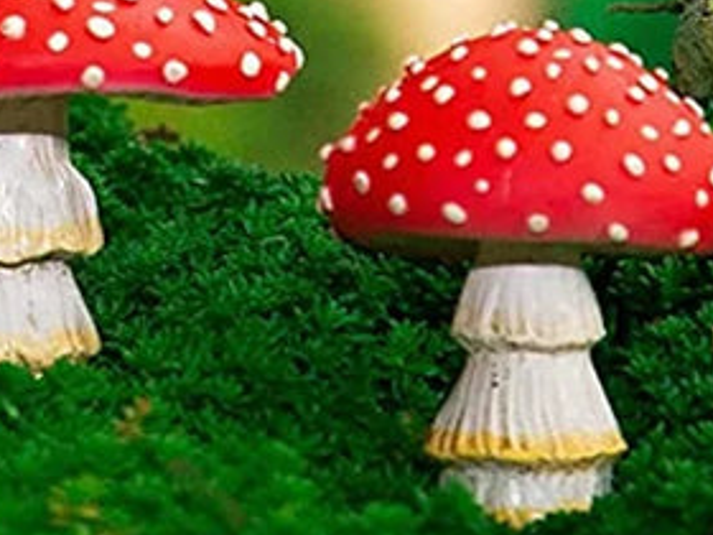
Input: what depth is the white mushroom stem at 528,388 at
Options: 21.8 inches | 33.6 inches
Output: 21.8 inches
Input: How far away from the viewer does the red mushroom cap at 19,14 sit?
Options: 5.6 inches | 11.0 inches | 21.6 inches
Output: 21.6 inches
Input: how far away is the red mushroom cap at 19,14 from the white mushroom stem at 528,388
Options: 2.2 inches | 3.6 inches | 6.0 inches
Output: 3.6 inches
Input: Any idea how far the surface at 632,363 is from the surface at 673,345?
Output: 0.3 inches.
